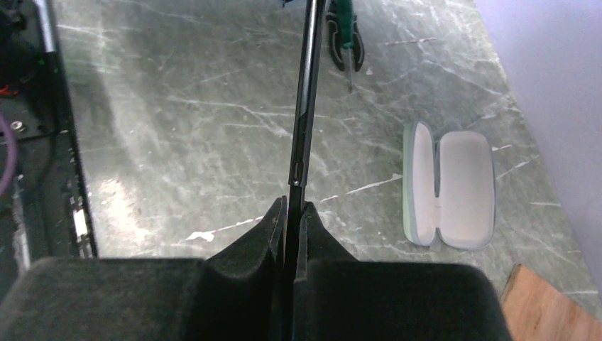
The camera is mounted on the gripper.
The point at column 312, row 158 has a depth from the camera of 18.0 in.
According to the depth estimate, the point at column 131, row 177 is 15.7 in from the camera.
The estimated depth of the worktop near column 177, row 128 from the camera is 16.8 in.
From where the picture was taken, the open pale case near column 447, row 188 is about 18.9 in away.
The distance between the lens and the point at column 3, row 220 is 14.0 in.
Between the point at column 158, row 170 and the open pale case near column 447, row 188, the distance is 16.7 in.
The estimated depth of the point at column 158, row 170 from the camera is 16.1 in.
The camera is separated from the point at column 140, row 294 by 1.2 in.
